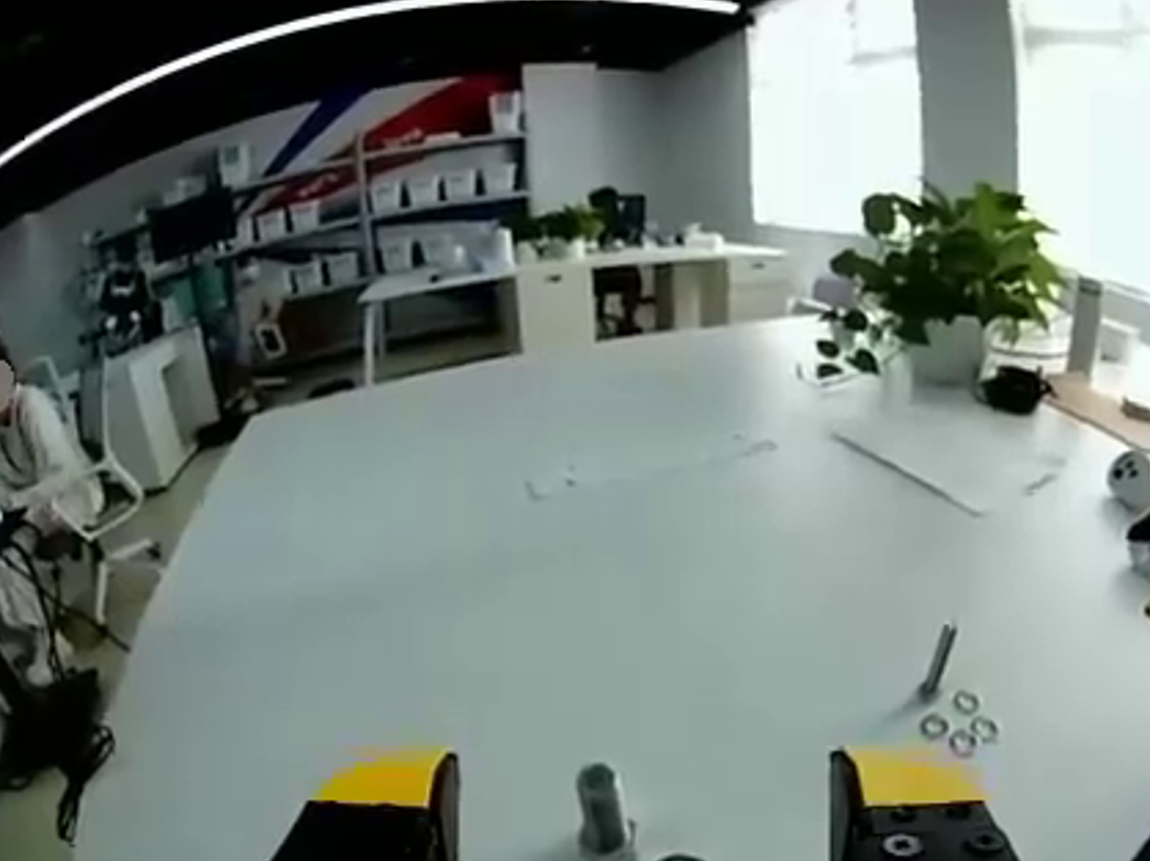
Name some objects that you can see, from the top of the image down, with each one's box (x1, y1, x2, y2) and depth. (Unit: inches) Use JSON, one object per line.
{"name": "white storage bin", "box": [490, 91, 523, 135], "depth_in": 186.1}
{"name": "white storage bin", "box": [481, 162, 517, 195], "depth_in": 193.4}
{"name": "white storage bin", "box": [404, 173, 440, 209], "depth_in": 186.6}
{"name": "white storage bin", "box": [369, 182, 402, 215], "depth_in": 183.3}
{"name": "green potted plant", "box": [817, 184, 1062, 385], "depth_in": 30.8}
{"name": "black computer monitor", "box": [149, 187, 237, 264], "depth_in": 111.9}
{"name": "white storage bin", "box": [380, 237, 415, 275], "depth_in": 193.3}
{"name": "white desk", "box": [360, 242, 784, 385], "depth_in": 117.0}
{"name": "white storage bin", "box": [325, 250, 360, 286], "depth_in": 188.5}

